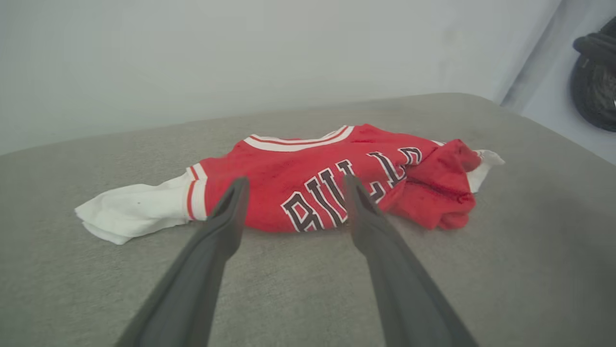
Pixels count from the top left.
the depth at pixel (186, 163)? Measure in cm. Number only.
30.2

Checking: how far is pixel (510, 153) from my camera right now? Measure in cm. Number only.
37.7

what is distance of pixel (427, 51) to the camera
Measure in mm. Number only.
713

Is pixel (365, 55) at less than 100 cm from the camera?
Yes

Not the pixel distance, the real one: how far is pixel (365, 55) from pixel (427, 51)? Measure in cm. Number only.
23.2

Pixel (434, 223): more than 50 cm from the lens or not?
No

